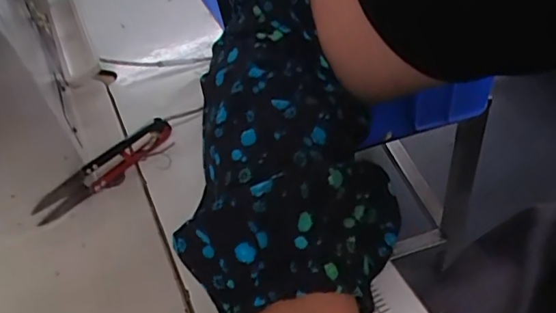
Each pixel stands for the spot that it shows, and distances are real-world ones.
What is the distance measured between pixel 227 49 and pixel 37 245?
6.63 inches

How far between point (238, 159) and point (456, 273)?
31.1 cm

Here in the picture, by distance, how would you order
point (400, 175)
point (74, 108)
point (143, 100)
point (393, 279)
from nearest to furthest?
point (393, 279) → point (74, 108) → point (143, 100) → point (400, 175)

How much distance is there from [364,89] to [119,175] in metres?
0.176

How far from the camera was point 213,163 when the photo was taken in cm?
31.0

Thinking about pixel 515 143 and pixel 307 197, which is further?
pixel 515 143

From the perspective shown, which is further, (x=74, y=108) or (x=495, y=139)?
(x=495, y=139)

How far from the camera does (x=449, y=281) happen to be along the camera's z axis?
50.8 cm

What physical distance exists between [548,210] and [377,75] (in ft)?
0.765

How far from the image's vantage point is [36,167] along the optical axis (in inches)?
12.76

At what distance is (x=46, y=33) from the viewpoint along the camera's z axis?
37.3 centimetres

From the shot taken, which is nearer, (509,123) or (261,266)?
(261,266)

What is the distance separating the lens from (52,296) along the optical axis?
31.3 centimetres

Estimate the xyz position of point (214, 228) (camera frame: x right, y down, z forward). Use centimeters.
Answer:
(-3.0, 3.4, 25.8)

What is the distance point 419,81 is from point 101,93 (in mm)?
243

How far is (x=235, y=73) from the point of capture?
0.322m

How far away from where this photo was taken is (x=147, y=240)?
0.338 m

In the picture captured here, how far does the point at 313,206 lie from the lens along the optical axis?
0.829ft

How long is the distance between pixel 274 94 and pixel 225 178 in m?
0.054

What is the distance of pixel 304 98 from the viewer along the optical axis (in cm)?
30.8

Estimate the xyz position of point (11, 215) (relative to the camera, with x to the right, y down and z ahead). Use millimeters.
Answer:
(-161, 36, 328)

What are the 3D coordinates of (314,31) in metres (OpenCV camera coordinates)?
(0.022, -0.074, 0.322)

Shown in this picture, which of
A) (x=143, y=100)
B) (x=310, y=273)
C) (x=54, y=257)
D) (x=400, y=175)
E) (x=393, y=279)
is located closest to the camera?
(x=310, y=273)
